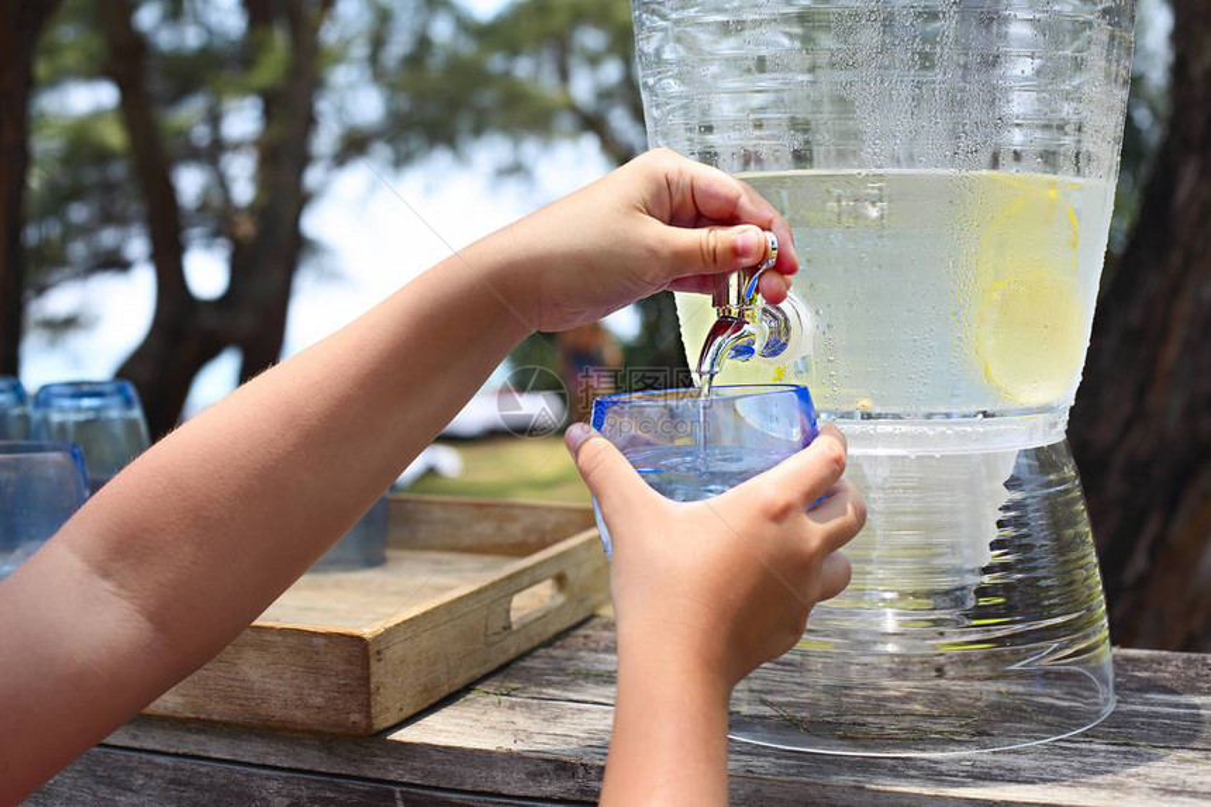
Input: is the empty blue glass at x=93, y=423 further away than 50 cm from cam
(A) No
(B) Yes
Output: (B) Yes
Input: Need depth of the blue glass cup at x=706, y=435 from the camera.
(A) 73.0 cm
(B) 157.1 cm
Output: (A) 73.0 cm
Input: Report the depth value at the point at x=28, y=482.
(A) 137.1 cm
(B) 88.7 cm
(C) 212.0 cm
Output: (B) 88.7 cm
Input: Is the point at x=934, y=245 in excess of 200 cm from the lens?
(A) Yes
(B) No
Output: (B) No
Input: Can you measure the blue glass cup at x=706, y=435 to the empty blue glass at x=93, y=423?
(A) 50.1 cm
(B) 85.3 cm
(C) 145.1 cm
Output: (A) 50.1 cm
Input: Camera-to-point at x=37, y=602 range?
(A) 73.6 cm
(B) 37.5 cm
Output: (A) 73.6 cm
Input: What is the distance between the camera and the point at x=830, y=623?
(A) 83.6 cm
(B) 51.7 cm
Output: (A) 83.6 cm
